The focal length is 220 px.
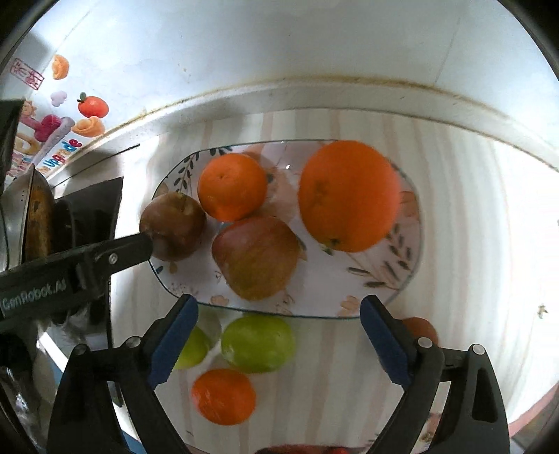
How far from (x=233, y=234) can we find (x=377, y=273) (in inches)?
4.89

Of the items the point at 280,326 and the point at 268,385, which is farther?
the point at 268,385

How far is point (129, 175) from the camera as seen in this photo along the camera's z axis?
272 millimetres

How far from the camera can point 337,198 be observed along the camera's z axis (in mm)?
125

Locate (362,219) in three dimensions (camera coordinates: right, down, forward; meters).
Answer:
(0.052, -0.011, 0.124)

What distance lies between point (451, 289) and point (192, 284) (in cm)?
26.5

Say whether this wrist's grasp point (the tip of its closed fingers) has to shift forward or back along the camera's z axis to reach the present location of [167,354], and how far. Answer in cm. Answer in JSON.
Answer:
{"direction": "back", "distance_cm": 5.8}

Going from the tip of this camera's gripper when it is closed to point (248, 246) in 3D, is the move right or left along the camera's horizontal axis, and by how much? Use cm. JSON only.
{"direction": "left", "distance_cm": 2.0}

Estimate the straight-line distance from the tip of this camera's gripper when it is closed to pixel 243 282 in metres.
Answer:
0.028

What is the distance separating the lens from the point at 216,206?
0.559 feet

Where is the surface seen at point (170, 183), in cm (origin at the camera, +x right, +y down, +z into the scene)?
(-12.3, -6.2, 21.9)

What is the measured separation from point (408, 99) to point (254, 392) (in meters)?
0.354

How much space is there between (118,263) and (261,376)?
0.173 m

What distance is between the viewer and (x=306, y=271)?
0.190 meters

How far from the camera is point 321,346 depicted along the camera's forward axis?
18.2 centimetres

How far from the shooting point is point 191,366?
171mm

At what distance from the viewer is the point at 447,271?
16.7 centimetres

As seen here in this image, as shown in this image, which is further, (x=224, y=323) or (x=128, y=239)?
(x=224, y=323)

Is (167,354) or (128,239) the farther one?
(128,239)

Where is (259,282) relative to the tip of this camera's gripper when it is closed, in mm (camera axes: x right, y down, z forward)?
(-14, -6, 13)

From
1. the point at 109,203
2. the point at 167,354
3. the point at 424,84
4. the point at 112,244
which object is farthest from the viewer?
the point at 109,203

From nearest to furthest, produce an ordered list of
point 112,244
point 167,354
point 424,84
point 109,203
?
1. point 167,354
2. point 112,244
3. point 424,84
4. point 109,203

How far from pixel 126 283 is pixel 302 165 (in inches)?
10.68

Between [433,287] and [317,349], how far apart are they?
13.0cm

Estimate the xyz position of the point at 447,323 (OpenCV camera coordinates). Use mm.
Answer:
(174, 89, 157)

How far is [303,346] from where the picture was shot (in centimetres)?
18.6

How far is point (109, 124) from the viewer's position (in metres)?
0.232
